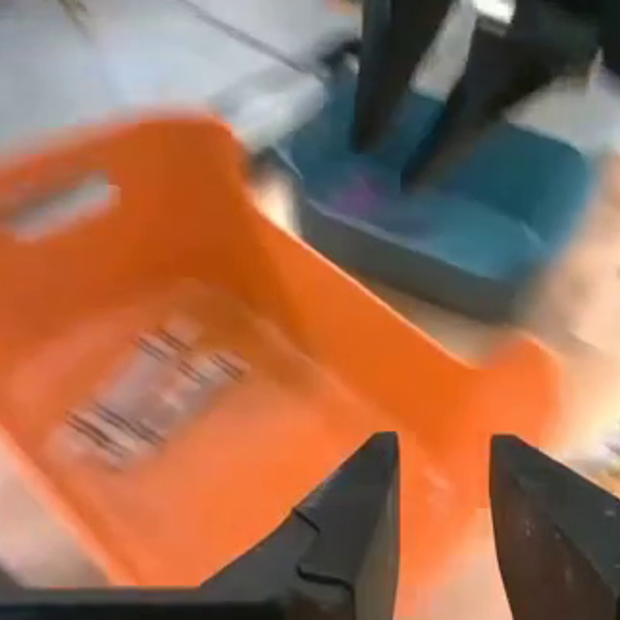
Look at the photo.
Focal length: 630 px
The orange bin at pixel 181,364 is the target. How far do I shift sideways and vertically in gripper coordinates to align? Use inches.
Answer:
left by 5.4 in, down by 3.1 in
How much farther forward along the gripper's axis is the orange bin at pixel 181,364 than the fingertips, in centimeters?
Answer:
25.1 cm
